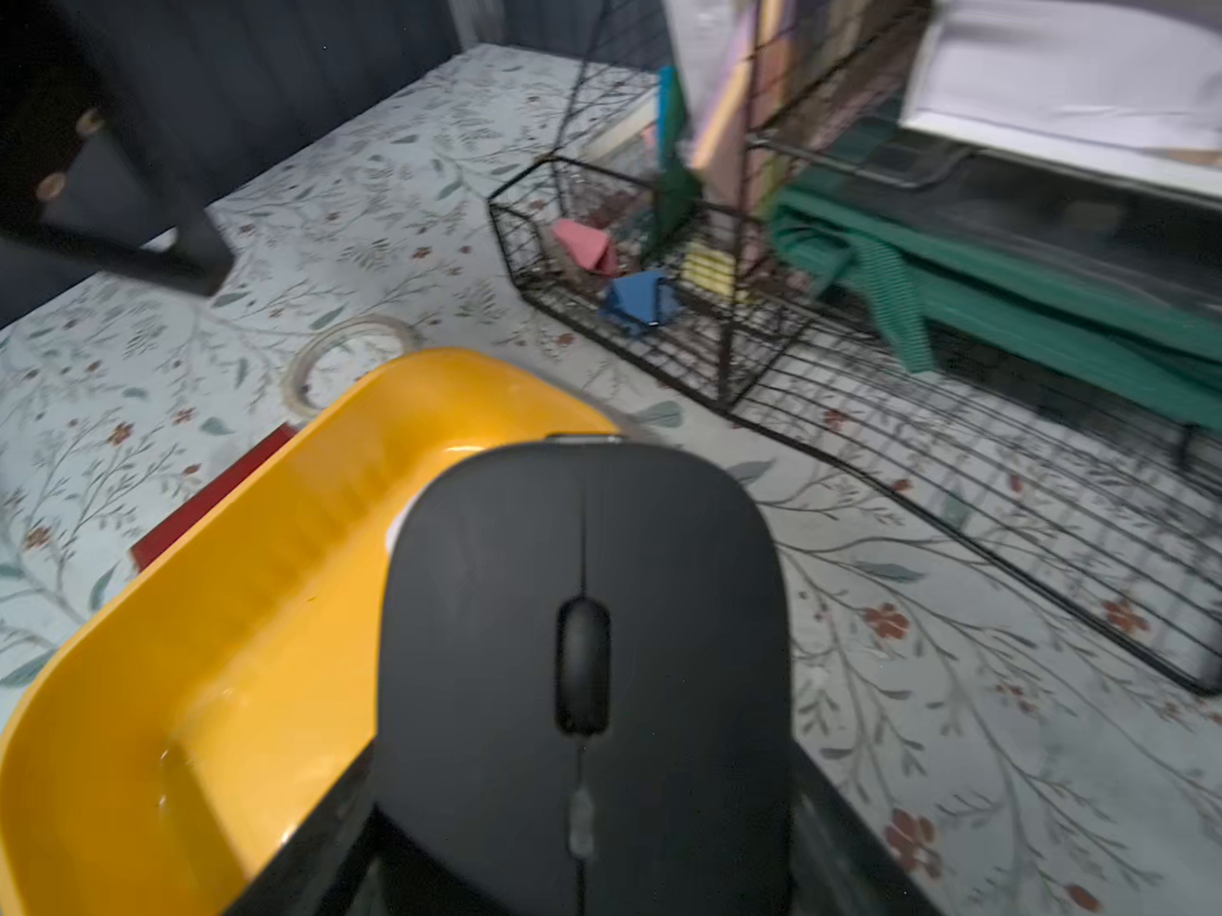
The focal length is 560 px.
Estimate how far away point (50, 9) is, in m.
0.14
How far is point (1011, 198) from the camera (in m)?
0.21
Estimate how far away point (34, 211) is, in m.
0.15
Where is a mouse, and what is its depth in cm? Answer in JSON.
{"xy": [582, 768], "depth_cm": 6.6}
